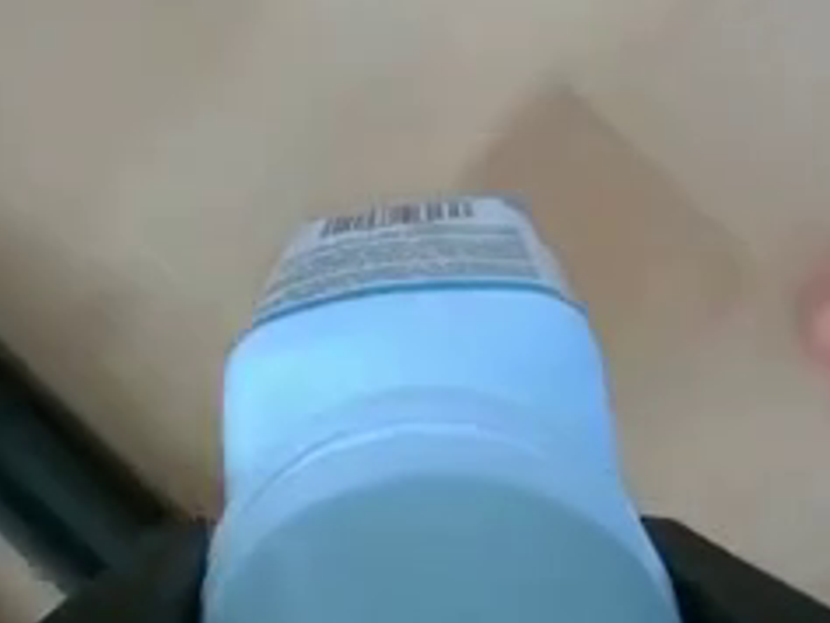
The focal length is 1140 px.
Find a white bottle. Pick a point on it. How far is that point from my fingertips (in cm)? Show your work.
Where the fingertips would meet: at (424, 579), depth ≈ 11.0 cm
White bottle: at (436, 582), depth ≈ 8.5 cm
Ahead = object depth − fingertip depth = 8.5 − 11.0 = -2.5 cm
Right of the fingertips ≈ -0.1 cm
Down from the fingertips ≈ -0.4 cm
Straight-line distance = √(ahead² + right² + down²) = √((-2.5)² + (-0.1)² + (-0.4)²) = 2.5 cm
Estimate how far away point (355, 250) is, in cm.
12.4
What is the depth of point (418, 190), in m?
0.20
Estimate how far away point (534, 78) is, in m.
0.19
